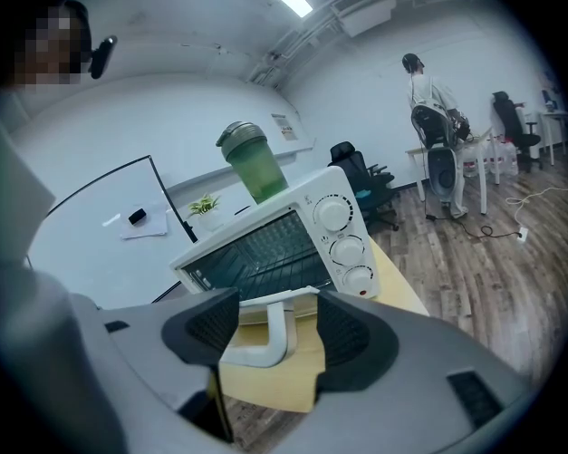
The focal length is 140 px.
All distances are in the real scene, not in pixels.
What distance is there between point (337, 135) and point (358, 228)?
9.848 feet

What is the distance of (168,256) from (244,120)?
1859 mm

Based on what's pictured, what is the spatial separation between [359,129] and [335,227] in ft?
9.67

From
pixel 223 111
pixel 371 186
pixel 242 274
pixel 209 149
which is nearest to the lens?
pixel 242 274

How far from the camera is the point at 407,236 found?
4.100 feet

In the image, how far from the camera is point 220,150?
1.24m

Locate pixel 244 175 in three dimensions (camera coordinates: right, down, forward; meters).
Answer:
(-0.071, -0.092, 0.228)

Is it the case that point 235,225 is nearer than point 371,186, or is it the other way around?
point 235,225

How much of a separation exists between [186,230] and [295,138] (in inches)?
96.05

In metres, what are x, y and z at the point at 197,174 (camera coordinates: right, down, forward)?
(-0.780, -0.472, 1.063)

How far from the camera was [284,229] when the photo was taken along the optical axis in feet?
1.56

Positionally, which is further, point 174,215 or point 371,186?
point 371,186

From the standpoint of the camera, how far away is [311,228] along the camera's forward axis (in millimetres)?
192

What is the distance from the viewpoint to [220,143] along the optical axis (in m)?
0.20

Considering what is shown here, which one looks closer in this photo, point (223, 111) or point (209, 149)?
point (209, 149)

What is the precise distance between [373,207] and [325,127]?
203.3 centimetres

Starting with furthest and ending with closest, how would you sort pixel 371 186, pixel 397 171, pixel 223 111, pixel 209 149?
1. pixel 397 171
2. pixel 371 186
3. pixel 223 111
4. pixel 209 149

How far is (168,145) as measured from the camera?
0.88m

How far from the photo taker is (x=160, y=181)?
727 millimetres

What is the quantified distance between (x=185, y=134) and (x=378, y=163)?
119.86 inches

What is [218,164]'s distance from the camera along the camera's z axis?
4.008ft

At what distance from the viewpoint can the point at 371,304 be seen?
0.199 ft

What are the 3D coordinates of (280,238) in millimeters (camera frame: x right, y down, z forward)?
(-13, 43, 492)
